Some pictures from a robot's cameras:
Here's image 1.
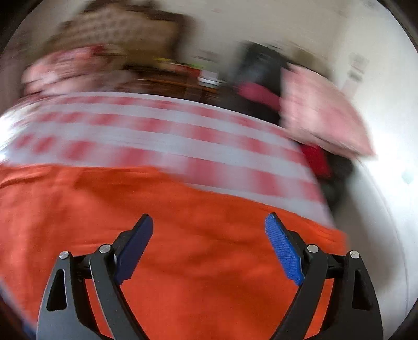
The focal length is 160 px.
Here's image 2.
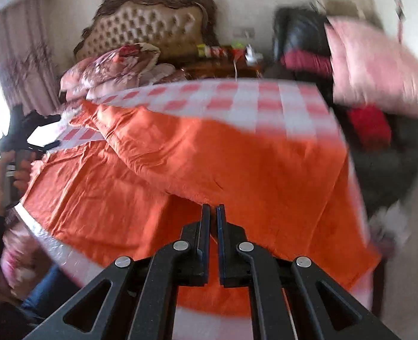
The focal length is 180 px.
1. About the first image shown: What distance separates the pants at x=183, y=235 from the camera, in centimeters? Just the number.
16.2
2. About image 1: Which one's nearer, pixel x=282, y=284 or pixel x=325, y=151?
pixel x=282, y=284
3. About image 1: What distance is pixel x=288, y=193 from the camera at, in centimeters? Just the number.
26.5
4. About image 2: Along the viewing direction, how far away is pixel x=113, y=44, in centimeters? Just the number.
150.4
